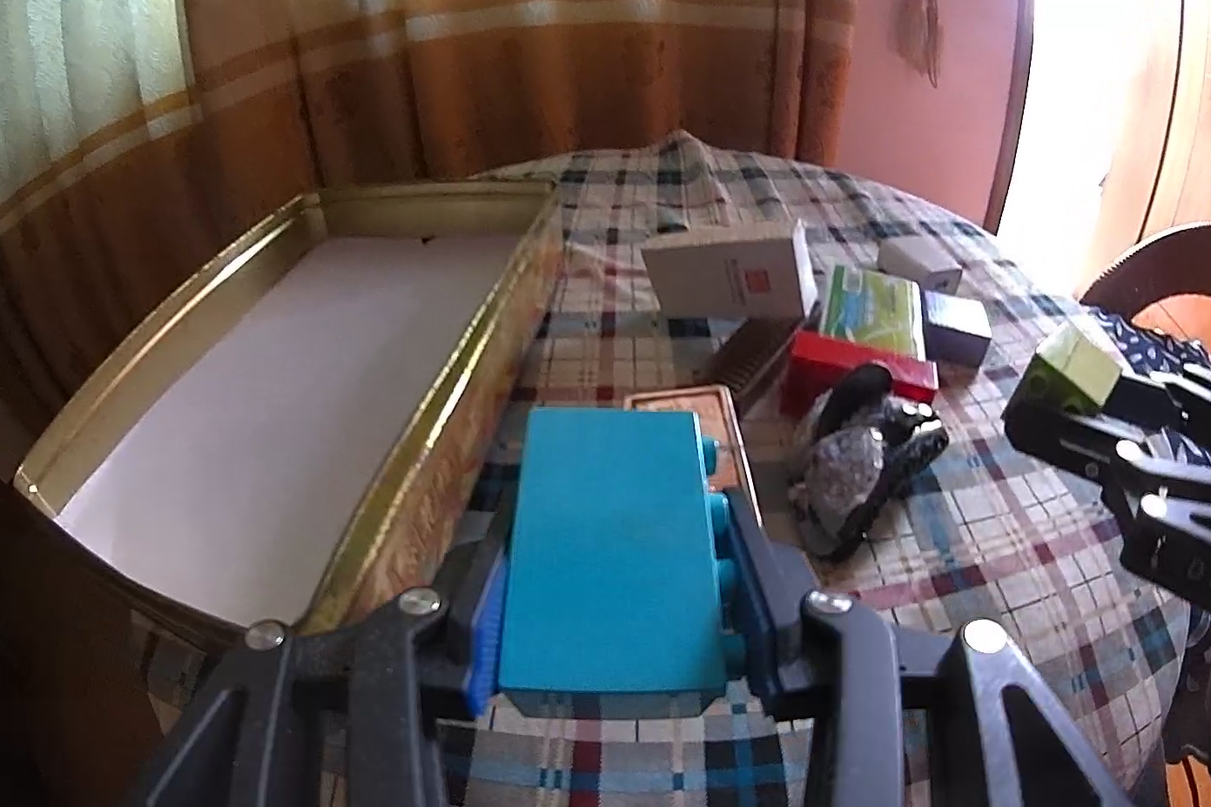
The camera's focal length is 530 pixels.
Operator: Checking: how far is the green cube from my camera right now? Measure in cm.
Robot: 12.7 cm.
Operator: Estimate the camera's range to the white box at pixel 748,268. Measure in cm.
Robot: 23.5 cm.
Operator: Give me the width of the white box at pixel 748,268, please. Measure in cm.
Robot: 4.4 cm.
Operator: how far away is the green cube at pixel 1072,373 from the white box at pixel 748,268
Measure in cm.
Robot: 14.8 cm.
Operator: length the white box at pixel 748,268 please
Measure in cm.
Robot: 7.9 cm.
